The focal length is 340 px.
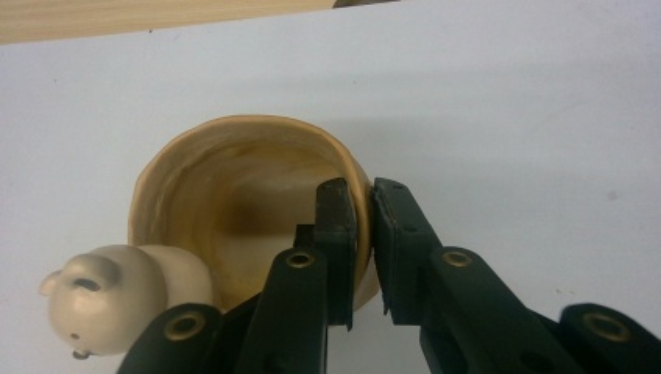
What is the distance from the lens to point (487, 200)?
16.2 centimetres

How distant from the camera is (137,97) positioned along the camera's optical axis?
0.711ft

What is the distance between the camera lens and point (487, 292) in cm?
6.2

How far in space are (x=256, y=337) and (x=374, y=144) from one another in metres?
0.138

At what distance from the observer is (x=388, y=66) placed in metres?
0.189

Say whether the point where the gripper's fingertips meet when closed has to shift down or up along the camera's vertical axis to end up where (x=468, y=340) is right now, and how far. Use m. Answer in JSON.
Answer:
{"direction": "down", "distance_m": 0.019}

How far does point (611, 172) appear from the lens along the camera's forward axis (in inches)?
6.10

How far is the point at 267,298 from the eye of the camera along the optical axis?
0.062 m

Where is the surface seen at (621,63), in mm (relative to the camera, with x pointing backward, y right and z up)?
(-166, 144, 61)

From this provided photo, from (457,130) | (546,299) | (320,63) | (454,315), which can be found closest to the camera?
(454,315)

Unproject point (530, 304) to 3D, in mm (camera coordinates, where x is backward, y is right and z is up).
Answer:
(-147, 88, -52)

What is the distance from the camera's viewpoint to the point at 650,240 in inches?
5.72

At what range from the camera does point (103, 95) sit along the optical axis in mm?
223

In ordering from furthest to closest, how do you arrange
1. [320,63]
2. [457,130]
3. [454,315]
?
[320,63] > [457,130] > [454,315]

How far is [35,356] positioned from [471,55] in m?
0.288

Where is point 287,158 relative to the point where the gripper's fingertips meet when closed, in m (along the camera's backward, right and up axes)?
(-0.050, -0.029, 0.020)

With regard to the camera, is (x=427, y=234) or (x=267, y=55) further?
(x=267, y=55)

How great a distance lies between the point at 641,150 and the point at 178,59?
258 millimetres

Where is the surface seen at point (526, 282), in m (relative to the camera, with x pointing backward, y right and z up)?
(-0.150, 0.087, -0.043)

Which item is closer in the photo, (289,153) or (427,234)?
(427,234)

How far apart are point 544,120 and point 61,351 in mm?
279

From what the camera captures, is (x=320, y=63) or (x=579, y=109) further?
(x=320, y=63)

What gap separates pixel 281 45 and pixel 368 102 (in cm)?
6.7

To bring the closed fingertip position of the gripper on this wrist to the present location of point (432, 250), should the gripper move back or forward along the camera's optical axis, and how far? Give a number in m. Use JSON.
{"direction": "back", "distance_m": 0.036}

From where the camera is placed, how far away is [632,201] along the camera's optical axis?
150 mm

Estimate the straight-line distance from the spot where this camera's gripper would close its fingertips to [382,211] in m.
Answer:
0.023

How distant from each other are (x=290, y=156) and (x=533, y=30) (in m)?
0.146
